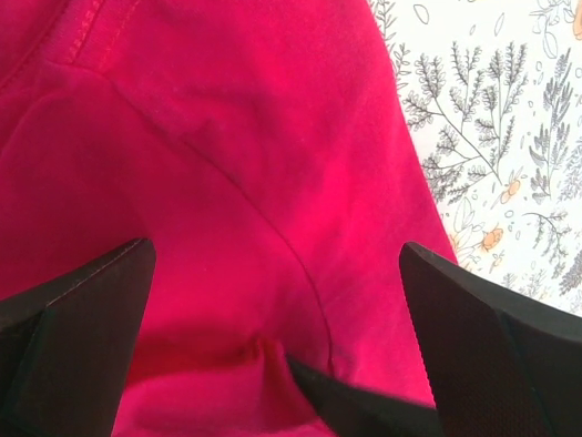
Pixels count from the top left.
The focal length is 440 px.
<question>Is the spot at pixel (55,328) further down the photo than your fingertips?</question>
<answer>Yes</answer>
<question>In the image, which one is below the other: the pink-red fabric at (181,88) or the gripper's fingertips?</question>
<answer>The gripper's fingertips</answer>
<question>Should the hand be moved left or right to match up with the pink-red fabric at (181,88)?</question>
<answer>Left</answer>
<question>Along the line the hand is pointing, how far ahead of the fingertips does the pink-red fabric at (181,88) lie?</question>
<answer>About 2.8 cm</answer>
